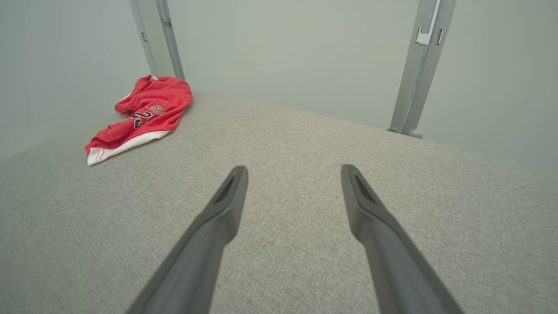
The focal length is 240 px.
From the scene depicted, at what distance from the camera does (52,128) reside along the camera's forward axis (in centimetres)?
82.0

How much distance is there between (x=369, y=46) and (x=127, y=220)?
0.65 metres

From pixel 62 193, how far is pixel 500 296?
474 millimetres

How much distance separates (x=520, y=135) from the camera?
0.52 m

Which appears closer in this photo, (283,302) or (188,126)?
(283,302)

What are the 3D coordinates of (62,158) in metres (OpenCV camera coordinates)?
(-0.344, 0.002, 0.369)

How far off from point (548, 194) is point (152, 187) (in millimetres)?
478

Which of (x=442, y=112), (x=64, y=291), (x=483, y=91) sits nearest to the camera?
(x=64, y=291)

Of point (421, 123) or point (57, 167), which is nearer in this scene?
point (57, 167)

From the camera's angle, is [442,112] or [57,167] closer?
[57,167]

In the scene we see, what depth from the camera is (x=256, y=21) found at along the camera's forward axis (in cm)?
77.5

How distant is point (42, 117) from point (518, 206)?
1.22 m

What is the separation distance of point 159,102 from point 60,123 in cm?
68.6

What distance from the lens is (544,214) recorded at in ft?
0.75

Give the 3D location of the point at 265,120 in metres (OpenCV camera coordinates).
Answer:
(-0.024, -0.067, 0.435)

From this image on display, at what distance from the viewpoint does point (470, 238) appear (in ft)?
0.68

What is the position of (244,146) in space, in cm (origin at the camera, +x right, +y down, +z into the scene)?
(-5.1, -1.7, 35.4)

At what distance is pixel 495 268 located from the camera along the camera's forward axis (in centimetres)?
18.3

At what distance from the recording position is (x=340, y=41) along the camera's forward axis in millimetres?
651

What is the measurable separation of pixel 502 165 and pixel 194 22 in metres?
1.06

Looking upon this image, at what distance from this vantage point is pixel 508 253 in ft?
0.63

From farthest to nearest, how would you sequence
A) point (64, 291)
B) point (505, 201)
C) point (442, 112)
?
point (442, 112), point (505, 201), point (64, 291)

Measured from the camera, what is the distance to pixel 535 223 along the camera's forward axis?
0.716 feet
